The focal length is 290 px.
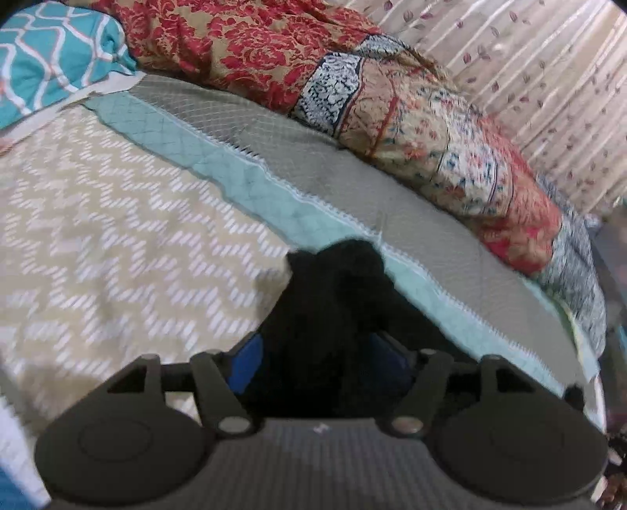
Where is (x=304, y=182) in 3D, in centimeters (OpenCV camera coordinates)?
(-2.1, -11.2, 36.4)

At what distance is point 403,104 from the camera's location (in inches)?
17.33

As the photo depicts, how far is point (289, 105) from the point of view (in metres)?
0.416

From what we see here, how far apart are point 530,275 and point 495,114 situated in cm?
71.0

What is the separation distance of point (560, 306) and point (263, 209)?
786 millimetres

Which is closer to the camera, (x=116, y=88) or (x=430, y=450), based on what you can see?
(x=430, y=450)

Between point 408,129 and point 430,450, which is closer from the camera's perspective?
point 430,450

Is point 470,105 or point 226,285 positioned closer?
point 226,285

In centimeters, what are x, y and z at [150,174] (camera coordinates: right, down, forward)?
(-17.5, -9.8, 25.3)

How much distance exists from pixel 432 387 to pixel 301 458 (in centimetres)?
4.4

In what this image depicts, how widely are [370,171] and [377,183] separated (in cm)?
2.8

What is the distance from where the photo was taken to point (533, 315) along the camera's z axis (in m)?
0.507

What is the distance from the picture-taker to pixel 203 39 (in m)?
0.346

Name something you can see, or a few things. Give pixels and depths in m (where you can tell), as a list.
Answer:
- teal quilted strip (243, 184): 0.310 m
- grey quilt (352, 176): 0.424 m
- curtain (528, 79): 0.717 m
- black pants (336, 283)
- teal pillow (47, 59)
- beige chevron cover (117, 235): 0.196 m

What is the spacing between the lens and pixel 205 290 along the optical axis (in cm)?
21.1

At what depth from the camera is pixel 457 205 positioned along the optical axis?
1.628ft

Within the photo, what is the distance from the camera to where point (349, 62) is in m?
0.483

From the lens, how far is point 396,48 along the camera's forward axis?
21.63 inches
